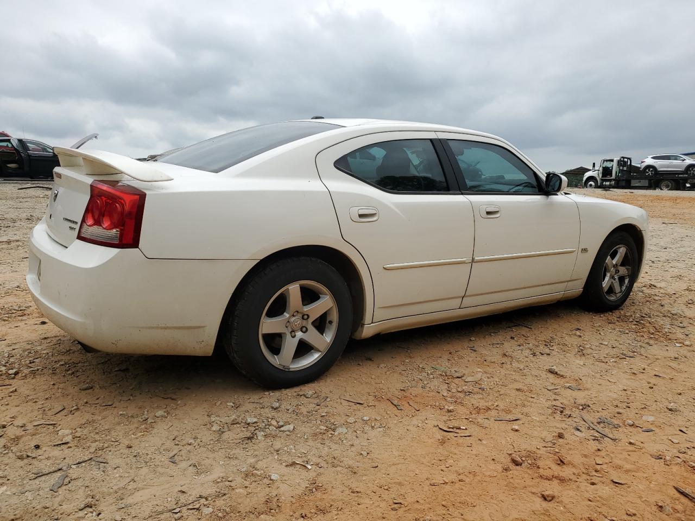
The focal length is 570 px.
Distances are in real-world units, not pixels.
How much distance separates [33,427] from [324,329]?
1.49 metres

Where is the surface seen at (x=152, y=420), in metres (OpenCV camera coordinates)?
(-0.94, 0.77, 2.73)

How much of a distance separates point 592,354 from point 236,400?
248 centimetres

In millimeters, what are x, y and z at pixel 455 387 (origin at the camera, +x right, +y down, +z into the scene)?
(623, 732, 3262)

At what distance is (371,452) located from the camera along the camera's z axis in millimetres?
2518

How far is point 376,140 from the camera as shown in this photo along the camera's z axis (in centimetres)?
344

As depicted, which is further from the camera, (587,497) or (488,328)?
(488,328)

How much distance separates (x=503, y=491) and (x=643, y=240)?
3621mm

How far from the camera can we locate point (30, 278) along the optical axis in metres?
3.12

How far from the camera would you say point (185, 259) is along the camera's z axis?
2.63 metres

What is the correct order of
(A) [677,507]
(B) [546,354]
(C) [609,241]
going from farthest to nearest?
(C) [609,241] > (B) [546,354] > (A) [677,507]

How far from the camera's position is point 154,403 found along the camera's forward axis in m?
2.90

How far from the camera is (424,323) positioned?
366cm

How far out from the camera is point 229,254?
2713 mm

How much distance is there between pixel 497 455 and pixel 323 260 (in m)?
1.36

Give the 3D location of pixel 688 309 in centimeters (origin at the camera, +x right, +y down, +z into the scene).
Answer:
(312, 44, 518)

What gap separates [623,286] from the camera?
501 centimetres

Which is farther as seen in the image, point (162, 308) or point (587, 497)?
point (162, 308)

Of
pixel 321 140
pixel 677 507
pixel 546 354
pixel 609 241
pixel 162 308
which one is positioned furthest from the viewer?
pixel 609 241

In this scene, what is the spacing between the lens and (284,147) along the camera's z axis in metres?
3.12

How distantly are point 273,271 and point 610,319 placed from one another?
3209 mm

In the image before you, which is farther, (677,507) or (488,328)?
(488,328)

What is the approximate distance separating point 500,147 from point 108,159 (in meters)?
2.77
